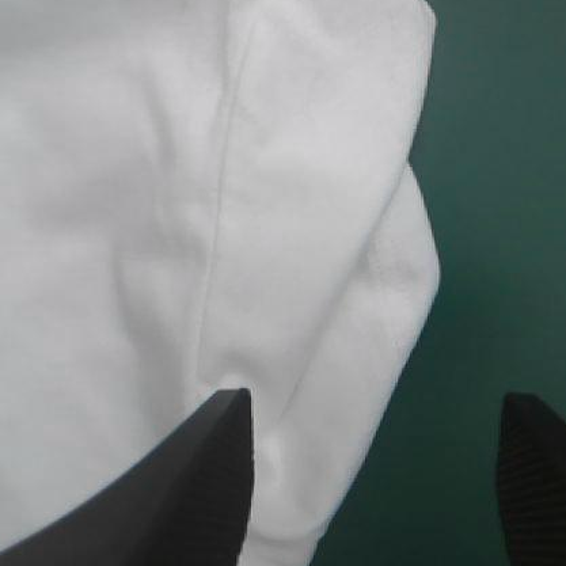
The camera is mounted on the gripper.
Prompt: Is the bare cover at x=308, y=173 beyond where the jaws end up after a 18cm advance along their pointing direction?
Response: No

Prompt: What up/down adjustment of the end effector, in its own frame, centers it on the bare cover at x=308, y=173?
Response: 2.7cm up

Prompt: For the bare cover at x=308, y=173, what's the left/right correction for the gripper?
Response: 2.0cm left

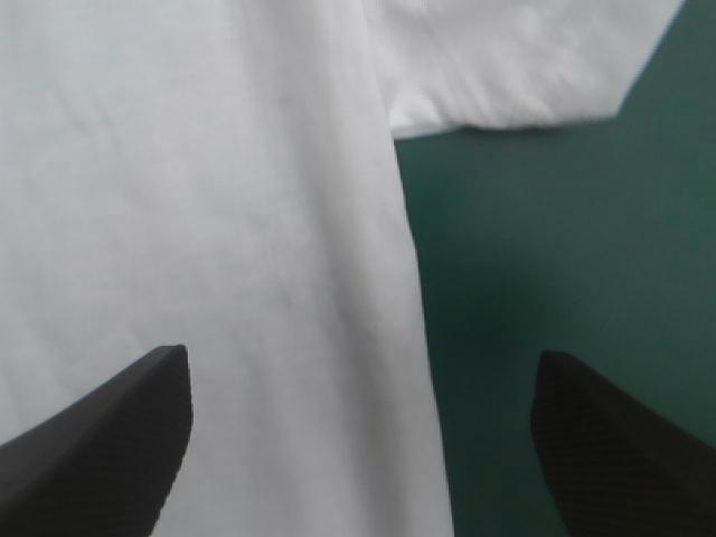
Prompt: Is the sleeve beyond where the jaws end up after a 4cm advance along their pointing direction?
Response: Yes

Prompt: What up/down adjustment of the end effector, in its own frame, centers it on the sleeve?
Response: 6.4cm up

Prompt: For the sleeve, what's the left/right correction for the gripper?
Response: 4.4cm right

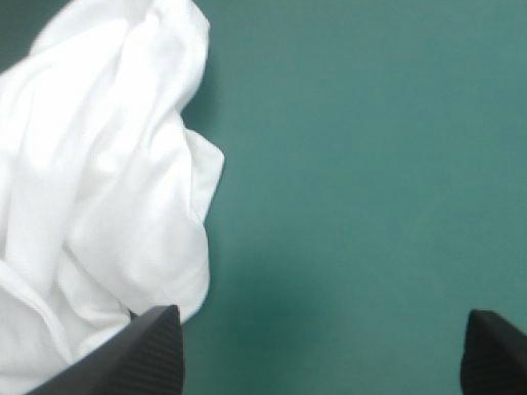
Prompt: Is the T-shirt at x=94, y=192 beyond where the jaws end up after a 8cm advance along their pointing direction?
Response: Yes

Prompt: For the T-shirt at x=94, y=192, what's the left/right correction for the gripper?
Response: 12.2cm left

